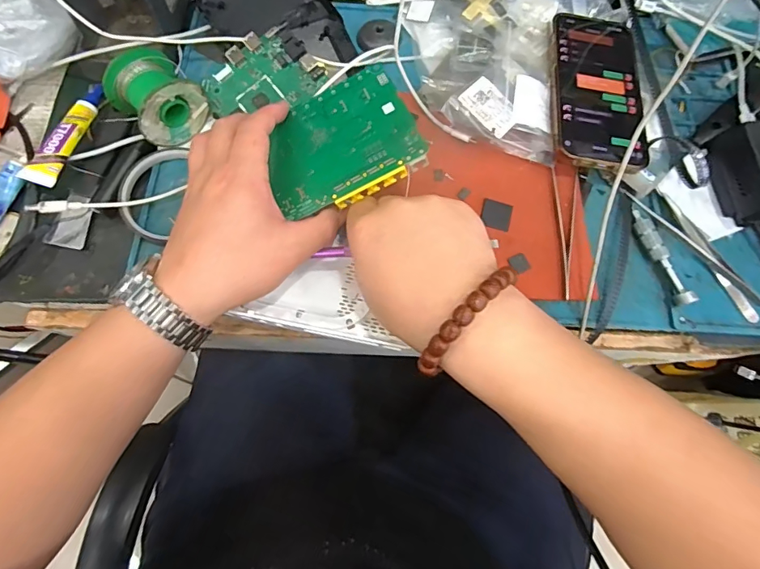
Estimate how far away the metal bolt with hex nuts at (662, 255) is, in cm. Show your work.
Opposite edges: (631, 205), (687, 305)
Actual span ≈ 9.6 cm
Apparent span = √((687 - 631)² + (305 - 205)²) = 115 px
Focal length ≈ 460 px
Depth = focal length · actual span / apparent span = 460 · 9.6 / 115 = 38.4 cm
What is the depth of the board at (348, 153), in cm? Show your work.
Opposite edges: (272, 191), (413, 115)
Actual span ≈ 12.4 cm
Apparent span = √((413 - 272)² + (191 - 115)²) = 160 px
Depth = focal length · actual span / apparent span = 460 · 12.4 / 160 = 35.6 cm
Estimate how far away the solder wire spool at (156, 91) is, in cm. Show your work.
Opposite edges: (114, 56), (197, 133)
Actual span ≈ 9.9 cm
Apparent span = √((197 - 114)² + (133 - 56)²) = 113 px
Depth = focal length · actual span / apparent span = 460 · 9.9 / 113 = 40.3 cm
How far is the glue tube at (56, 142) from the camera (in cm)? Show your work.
Opposite edges: (102, 86), (29, 183)
Actual span ≈ 10.8 cm
Apparent span = √((102 - 29)² + (183 - 86)²) = 121 px
Depth = focal length · actual span / apparent span = 460 · 10.8 / 121 = 41.1 cm
